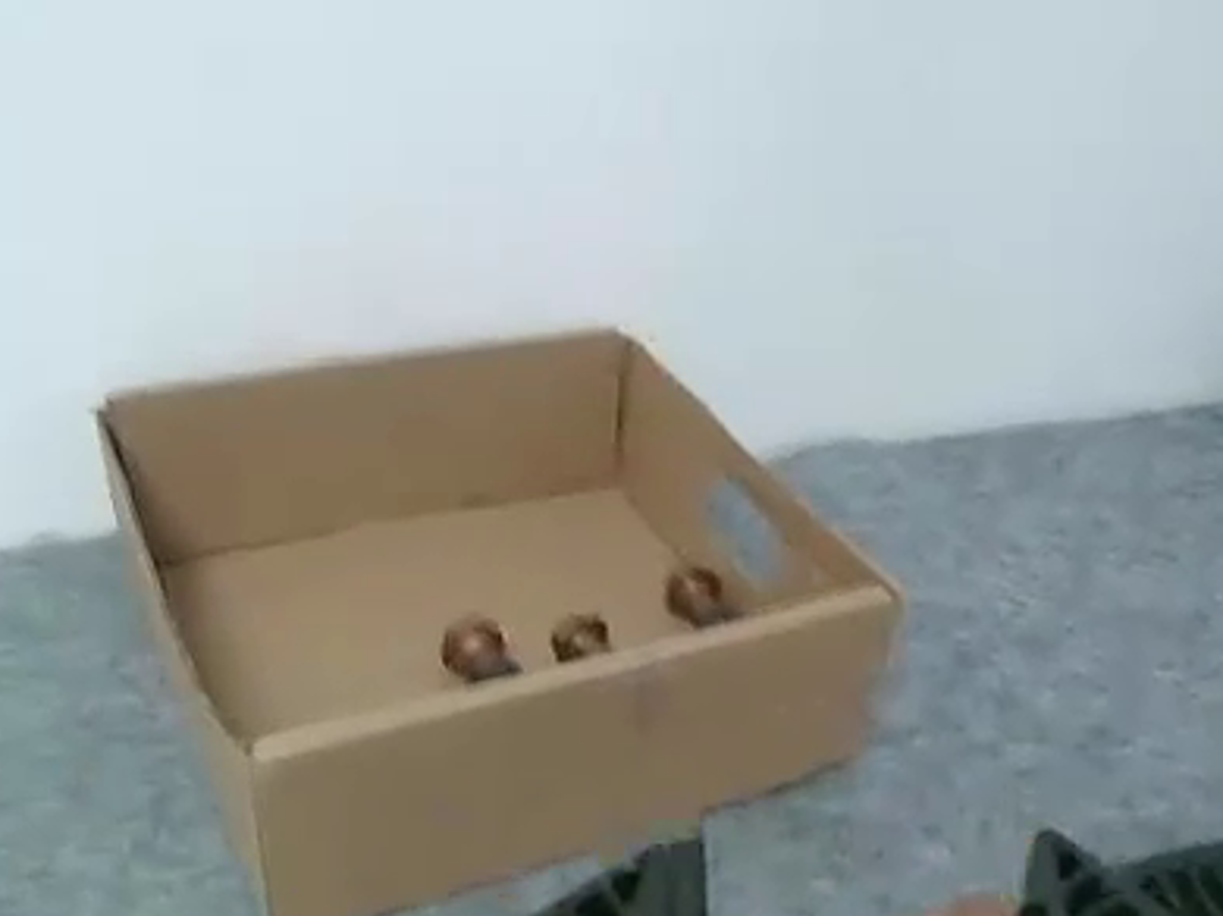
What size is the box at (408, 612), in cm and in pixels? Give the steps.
Actual span ≈ 20.2 cm
Edge pixels: (173, 677), (802, 504)
Span in pixels = √((802 − 173)² + (677 − 504)²) = 652 px
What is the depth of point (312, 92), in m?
0.47
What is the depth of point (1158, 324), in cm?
69.9
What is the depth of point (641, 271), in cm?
56.2
